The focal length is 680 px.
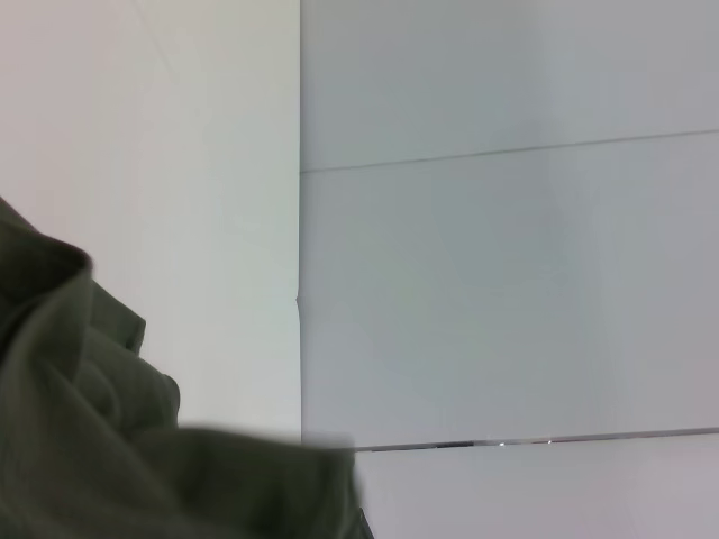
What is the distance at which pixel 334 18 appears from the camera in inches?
39.48

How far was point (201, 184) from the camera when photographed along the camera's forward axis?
1.614 feet

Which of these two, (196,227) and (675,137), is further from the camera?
(675,137)

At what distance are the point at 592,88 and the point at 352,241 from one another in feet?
1.243

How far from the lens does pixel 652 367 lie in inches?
30.40

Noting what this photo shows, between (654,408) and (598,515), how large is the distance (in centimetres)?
13.3

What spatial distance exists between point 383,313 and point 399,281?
46mm

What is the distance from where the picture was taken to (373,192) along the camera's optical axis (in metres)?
0.897

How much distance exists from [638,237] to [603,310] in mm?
104

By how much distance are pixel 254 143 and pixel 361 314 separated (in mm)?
267

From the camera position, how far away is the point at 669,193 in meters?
0.845

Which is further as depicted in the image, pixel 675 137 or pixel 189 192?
pixel 675 137

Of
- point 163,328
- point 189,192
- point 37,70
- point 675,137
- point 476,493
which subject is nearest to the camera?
point 37,70

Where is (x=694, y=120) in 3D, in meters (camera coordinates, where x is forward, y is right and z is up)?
(0.876, 0.434, 0.195)

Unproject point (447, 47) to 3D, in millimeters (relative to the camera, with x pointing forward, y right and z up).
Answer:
(962, 133, 317)

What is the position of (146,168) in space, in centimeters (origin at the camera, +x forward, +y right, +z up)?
(39.0, -11.6, 6.0)

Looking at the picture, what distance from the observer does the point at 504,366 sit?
2.597ft

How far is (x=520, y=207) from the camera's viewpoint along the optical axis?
0.863m

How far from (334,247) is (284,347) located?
0.610ft

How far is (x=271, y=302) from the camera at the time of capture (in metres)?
0.690

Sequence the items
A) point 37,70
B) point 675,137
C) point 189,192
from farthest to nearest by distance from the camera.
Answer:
point 675,137, point 189,192, point 37,70

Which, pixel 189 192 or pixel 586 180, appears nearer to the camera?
pixel 189 192

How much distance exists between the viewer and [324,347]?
0.827 meters
